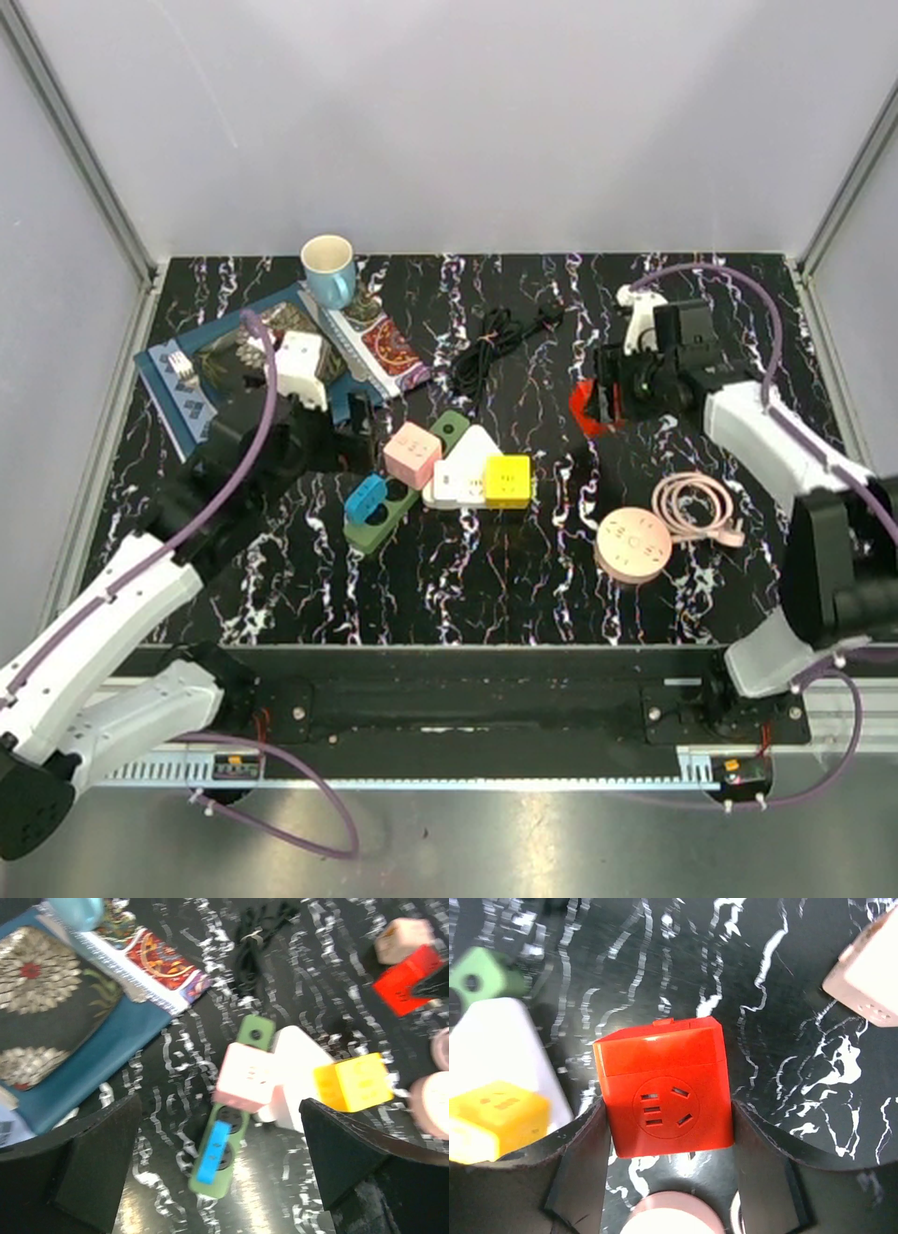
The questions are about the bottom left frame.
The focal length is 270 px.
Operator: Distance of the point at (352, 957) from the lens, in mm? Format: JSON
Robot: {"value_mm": 497}
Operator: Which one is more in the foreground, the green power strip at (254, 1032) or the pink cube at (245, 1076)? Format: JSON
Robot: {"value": "pink cube"}
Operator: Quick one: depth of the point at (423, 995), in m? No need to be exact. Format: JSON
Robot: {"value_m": 0.33}
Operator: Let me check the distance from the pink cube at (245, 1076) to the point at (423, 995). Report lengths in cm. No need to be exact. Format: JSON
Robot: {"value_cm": 24}
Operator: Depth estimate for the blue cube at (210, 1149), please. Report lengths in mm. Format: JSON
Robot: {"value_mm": 271}
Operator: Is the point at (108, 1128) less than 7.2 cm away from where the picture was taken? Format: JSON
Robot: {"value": false}
